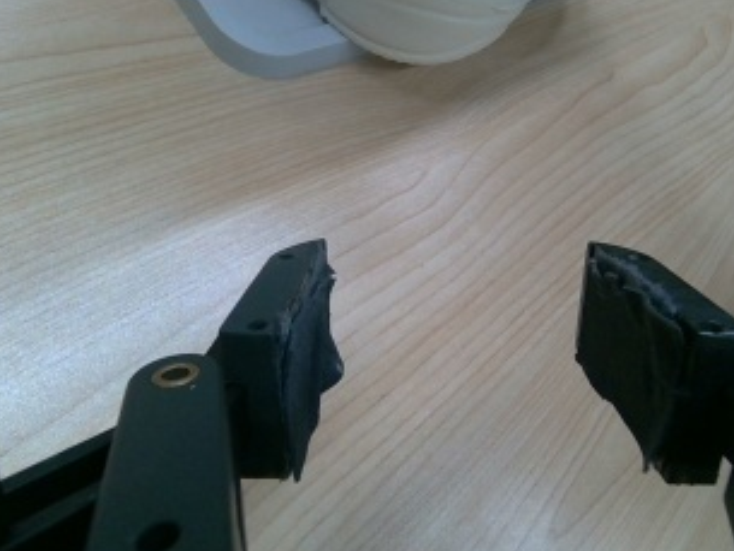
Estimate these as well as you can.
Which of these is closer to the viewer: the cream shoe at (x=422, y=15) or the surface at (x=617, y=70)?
cream shoe at (x=422, y=15)
